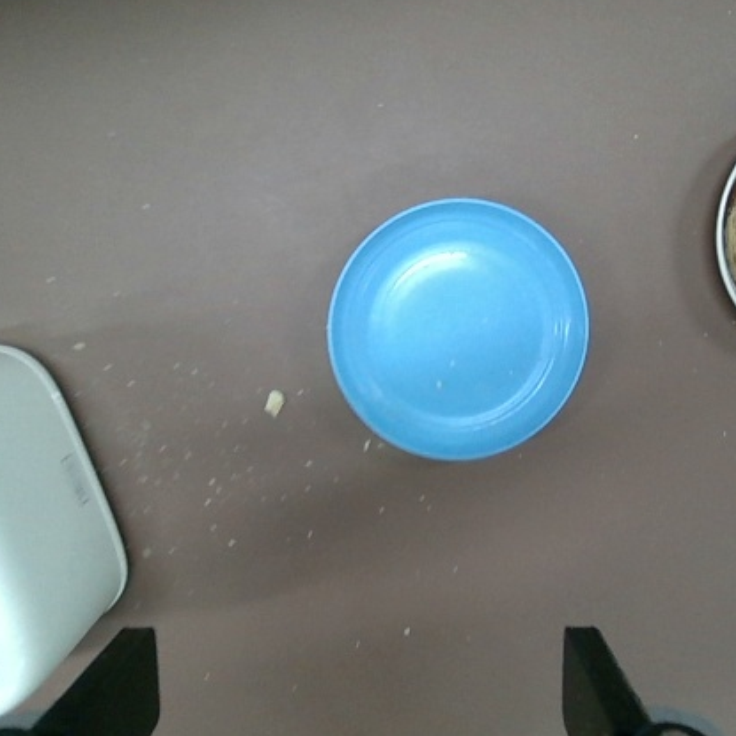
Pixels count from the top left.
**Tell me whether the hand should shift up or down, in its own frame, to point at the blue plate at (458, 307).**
up

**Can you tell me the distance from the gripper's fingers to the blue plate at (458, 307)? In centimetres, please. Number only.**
39

